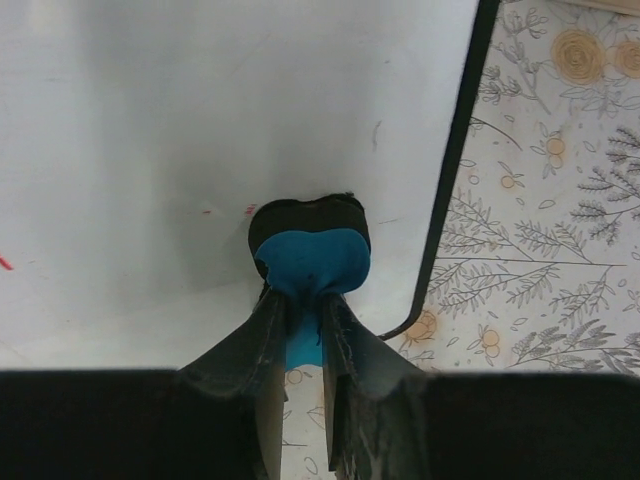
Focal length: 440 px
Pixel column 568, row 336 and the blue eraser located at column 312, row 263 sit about 215 millimetres from each other.
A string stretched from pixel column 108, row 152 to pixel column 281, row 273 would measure 58 millimetres.
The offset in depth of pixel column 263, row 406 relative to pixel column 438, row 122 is -64 millimetres.
